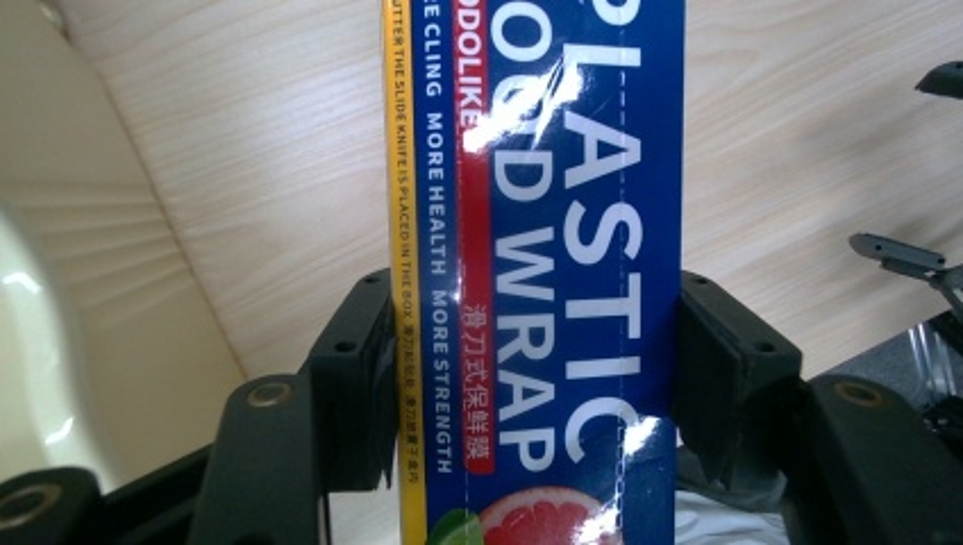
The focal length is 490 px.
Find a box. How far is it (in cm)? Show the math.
Location: (532, 85)
Endpoints: (394, 272), (677, 272)
Size in pixels = 677 - 394 = 283 px
Physical size ≈ 5.1 cm
Distance = focal length · physical size / size in pixels = 490 · 5.1 / 283 = 8.8 cm
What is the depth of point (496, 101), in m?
0.084
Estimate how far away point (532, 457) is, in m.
0.088
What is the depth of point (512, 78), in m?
0.083
